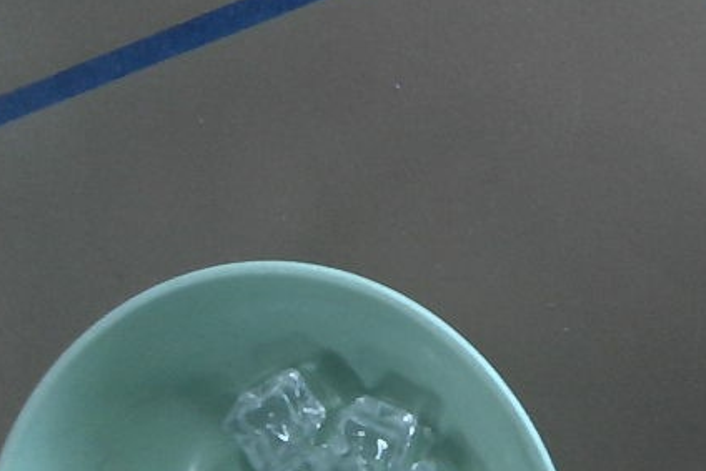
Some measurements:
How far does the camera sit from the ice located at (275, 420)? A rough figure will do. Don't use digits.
Eight inches

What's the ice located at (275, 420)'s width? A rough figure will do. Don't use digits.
One inch

